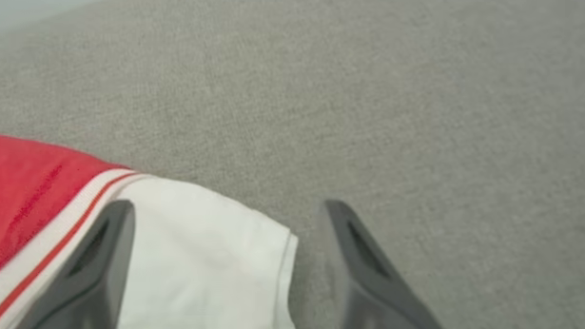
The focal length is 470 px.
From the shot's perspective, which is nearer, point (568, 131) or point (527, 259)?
point (527, 259)

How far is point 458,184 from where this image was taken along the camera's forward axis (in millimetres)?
228

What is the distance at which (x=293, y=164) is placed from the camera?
0.24 meters

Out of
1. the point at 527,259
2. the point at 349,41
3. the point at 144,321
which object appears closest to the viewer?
the point at 144,321

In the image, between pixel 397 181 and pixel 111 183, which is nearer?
pixel 111 183

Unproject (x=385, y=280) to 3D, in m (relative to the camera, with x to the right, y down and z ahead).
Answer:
(0.017, 0.021, 0.087)

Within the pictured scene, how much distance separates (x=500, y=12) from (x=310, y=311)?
0.23 meters

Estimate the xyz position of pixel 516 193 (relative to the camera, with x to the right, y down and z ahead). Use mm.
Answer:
(99, 13, 224)

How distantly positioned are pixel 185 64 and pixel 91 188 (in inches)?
5.18

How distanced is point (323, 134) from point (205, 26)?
0.468ft

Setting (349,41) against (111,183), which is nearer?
(111,183)

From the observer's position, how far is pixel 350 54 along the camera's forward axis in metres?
0.29

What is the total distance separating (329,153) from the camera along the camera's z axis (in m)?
0.24

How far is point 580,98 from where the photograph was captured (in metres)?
0.26

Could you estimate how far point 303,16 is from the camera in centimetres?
32.6

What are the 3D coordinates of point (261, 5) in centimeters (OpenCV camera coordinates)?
(-2.4, -11.7, 34.4)

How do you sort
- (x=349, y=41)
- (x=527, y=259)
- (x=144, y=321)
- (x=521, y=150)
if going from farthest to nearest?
(x=349, y=41)
(x=521, y=150)
(x=527, y=259)
(x=144, y=321)

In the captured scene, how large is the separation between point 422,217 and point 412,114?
2.54 inches

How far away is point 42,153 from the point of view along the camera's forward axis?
0.22 metres

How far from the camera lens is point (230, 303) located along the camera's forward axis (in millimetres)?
181

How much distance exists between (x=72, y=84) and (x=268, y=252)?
0.21 metres

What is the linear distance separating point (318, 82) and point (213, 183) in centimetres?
9.1

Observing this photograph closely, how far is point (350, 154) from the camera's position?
24.3cm
